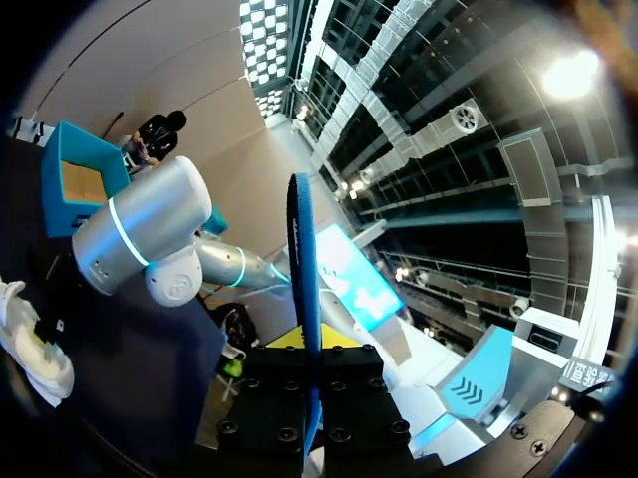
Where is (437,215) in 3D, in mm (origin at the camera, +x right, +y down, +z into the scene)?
(3479, -827, 5396)

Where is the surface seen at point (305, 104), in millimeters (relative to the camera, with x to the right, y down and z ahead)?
(-462, -5495, 6962)

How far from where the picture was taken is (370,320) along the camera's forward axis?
1.61m

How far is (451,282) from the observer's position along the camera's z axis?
620.8 cm

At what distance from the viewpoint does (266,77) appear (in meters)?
5.76

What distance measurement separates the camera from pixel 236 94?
183.5cm

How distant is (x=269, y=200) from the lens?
7.529 feet

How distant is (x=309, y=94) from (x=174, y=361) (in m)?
8.26

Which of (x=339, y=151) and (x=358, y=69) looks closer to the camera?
(x=358, y=69)

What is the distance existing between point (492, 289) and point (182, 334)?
712.1cm

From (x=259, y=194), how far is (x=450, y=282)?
6889 millimetres

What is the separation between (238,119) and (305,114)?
661.7 centimetres

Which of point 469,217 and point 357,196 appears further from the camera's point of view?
point 357,196

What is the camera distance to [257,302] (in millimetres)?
2076

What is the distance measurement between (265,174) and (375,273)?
5.370 ft

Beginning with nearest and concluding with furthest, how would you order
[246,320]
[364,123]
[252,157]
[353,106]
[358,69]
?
1. [246,320]
2. [252,157]
3. [358,69]
4. [353,106]
5. [364,123]

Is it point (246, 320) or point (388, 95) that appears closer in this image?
point (246, 320)

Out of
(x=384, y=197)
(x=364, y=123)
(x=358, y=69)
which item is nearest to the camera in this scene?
(x=358, y=69)

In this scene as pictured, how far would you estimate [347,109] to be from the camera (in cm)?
517.3

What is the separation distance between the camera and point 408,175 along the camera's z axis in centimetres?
599.1

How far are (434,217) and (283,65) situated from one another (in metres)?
7.46

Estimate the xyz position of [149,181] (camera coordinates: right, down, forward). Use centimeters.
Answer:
(-18.7, -6.9, 17.1)

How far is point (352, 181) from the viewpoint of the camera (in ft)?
26.72
